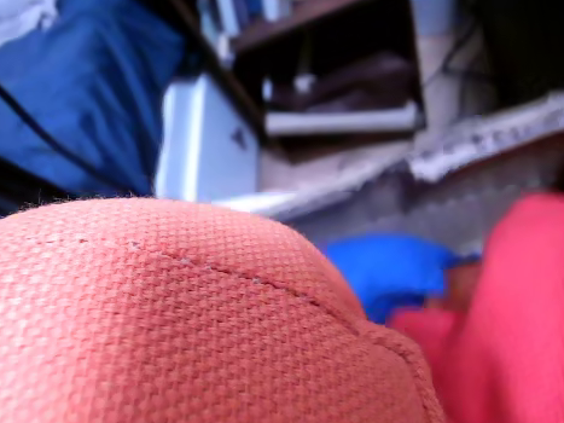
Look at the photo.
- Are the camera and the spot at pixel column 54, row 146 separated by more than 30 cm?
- Yes
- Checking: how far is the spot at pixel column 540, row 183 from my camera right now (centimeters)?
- 15.0 cm
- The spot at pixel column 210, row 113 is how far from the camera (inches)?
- 30.6 in
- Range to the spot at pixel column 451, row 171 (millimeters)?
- 139 mm
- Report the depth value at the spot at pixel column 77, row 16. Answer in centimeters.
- 59.6 cm
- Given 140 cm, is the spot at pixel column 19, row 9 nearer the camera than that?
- Yes
